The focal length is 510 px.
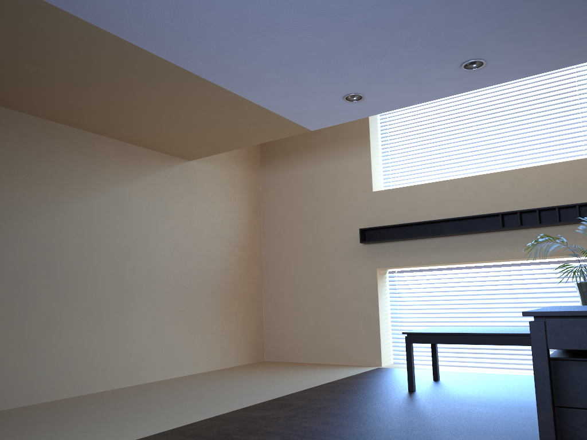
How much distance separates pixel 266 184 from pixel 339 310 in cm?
253

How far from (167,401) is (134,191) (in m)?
2.75

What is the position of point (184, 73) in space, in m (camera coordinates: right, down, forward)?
(-0.98, -1.44, 4.57)

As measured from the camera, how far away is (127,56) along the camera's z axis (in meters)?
4.23

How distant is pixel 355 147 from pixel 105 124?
12.1 feet

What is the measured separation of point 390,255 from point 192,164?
3.16m

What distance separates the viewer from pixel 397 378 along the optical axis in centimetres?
608

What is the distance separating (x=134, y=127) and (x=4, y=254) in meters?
1.97

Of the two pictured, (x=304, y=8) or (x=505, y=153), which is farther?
(x=505, y=153)

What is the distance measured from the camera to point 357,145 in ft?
25.4

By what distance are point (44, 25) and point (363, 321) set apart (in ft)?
17.9

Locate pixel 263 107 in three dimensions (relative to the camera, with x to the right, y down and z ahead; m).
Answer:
(-0.32, -1.35, 5.44)

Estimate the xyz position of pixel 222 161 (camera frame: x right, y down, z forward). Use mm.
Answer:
(-1120, -1124, 7977)

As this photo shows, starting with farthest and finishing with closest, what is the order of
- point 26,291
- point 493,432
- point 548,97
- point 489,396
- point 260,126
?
point 548,97
point 260,126
point 26,291
point 489,396
point 493,432

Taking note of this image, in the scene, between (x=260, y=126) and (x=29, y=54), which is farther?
(x=260, y=126)

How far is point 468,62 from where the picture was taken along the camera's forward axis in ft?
14.8

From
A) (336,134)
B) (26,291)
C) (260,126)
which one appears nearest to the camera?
(26,291)

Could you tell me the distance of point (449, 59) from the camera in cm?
446

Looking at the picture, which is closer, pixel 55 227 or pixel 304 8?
pixel 304 8

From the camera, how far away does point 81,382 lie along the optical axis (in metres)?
5.64

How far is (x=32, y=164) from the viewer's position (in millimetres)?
5419

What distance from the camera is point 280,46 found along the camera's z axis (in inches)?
163

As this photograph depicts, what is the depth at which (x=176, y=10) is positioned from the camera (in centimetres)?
360
